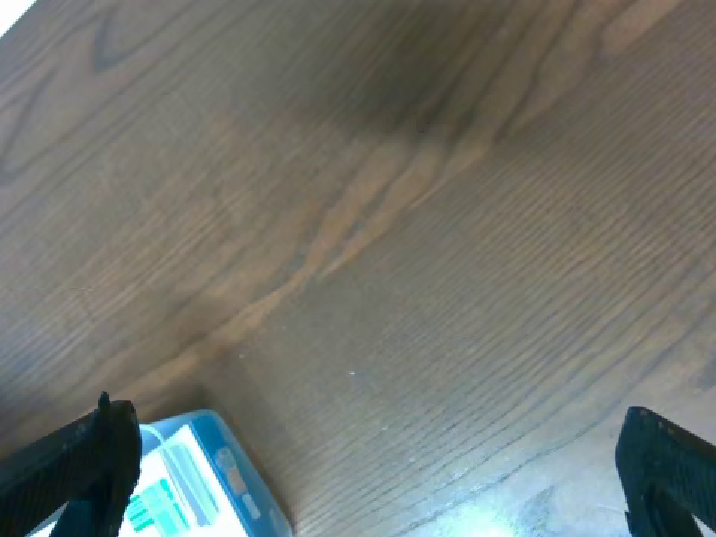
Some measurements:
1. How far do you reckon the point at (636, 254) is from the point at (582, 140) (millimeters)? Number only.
72
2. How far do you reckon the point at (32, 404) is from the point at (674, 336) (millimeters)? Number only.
457
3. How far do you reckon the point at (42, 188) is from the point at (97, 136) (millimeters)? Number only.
66
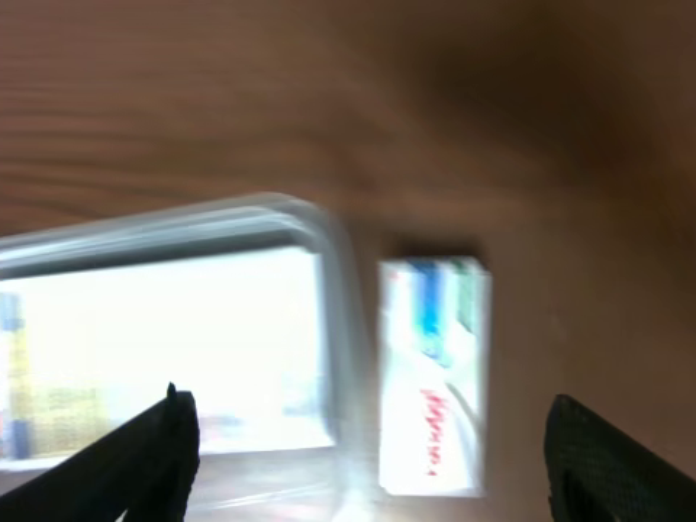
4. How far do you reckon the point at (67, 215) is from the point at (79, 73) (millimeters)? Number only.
83
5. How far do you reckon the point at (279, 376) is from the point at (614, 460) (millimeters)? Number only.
205
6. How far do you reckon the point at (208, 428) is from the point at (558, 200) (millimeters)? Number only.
232
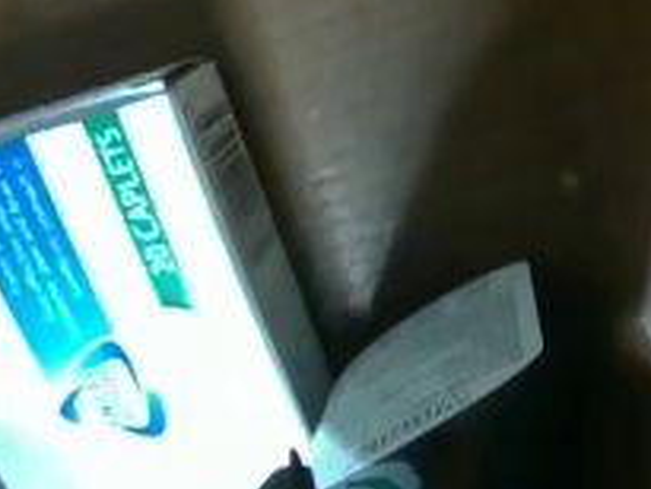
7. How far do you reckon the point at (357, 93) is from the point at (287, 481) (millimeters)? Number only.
84
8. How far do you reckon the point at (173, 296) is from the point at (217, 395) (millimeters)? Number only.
17
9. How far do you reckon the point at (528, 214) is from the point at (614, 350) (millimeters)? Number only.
28
